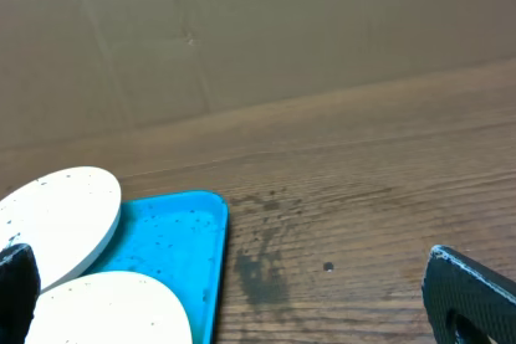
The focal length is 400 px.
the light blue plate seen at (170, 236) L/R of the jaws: left
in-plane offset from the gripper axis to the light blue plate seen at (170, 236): 6 cm to the left; 20 cm down
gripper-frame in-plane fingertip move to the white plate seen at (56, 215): 20 cm to the left; 22 cm down
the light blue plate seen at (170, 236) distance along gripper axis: 24 cm
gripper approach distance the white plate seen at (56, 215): 30 cm
